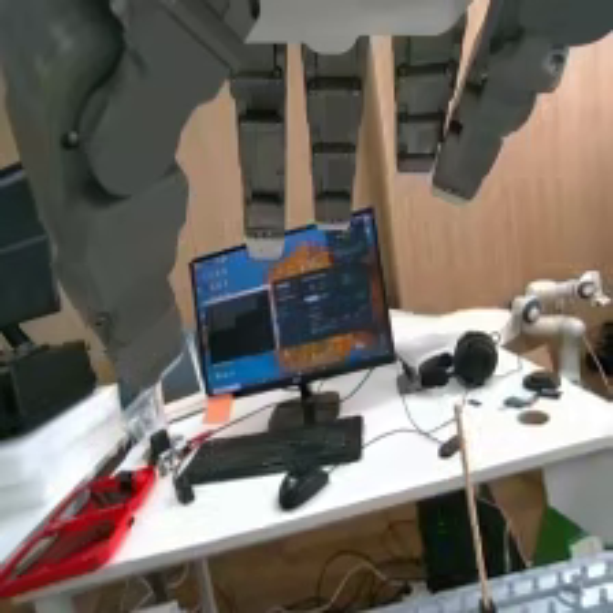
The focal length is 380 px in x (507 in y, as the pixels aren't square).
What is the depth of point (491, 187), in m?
2.490
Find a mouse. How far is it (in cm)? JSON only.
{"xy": [299, 488], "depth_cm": 71.6}
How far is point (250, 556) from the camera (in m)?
1.882
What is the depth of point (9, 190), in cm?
106.3
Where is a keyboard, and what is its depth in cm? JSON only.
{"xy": [340, 441], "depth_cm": 86.1}
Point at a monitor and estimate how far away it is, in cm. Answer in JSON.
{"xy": [305, 316], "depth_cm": 105.2}
